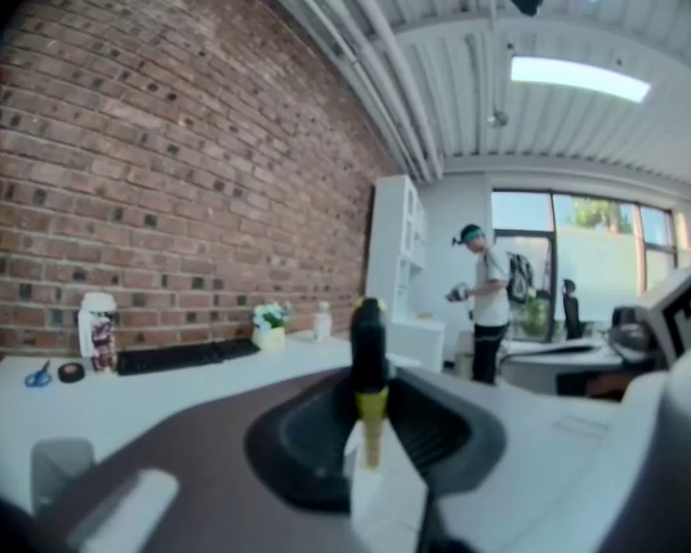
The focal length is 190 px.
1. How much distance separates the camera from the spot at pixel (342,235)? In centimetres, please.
Around 125.2 cm.
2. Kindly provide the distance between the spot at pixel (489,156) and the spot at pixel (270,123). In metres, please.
The distance is about 2.715 m.
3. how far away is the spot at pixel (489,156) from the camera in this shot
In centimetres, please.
Approximately 192.1 cm.
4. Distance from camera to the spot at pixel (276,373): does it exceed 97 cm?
no
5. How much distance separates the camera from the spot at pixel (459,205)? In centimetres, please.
Maybe 219.1 cm.
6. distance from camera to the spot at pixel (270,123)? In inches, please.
27.9 in or so.
